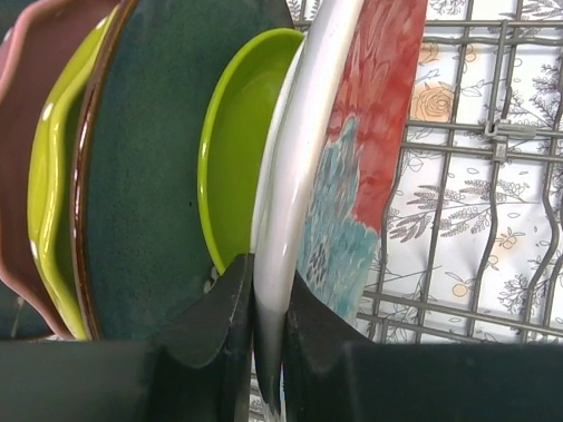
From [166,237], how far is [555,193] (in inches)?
9.16

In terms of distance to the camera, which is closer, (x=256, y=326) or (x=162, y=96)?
(x=256, y=326)

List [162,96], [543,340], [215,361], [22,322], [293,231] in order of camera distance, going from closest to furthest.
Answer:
[215,361], [293,231], [162,96], [22,322], [543,340]

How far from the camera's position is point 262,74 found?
0.215 m

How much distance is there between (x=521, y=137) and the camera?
27.1 centimetres

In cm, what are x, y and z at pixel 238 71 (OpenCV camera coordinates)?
(-1.9, -6.1, 19.3)

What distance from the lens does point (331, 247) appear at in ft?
0.653

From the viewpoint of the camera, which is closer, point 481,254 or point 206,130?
point 206,130

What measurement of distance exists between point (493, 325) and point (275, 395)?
0.206 m

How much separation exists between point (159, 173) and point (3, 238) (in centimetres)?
6.5

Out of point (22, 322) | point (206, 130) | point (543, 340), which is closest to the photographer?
point (206, 130)

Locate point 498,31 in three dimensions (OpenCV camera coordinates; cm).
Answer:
(14.0, -11.6, 28.5)

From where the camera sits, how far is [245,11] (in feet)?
0.636

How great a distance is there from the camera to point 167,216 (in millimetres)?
171

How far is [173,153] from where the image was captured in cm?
16.8

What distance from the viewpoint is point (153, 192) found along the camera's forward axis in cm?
16.0

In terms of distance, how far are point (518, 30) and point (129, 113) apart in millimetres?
257

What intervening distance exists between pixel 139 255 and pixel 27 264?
0.052 metres

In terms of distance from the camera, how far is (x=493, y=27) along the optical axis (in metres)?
0.285

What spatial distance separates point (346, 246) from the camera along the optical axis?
0.708 feet

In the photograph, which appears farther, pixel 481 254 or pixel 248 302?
pixel 481 254

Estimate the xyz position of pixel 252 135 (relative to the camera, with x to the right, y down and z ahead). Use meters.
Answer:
(-0.014, -0.037, 0.214)

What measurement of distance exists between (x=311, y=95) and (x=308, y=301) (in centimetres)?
4.8
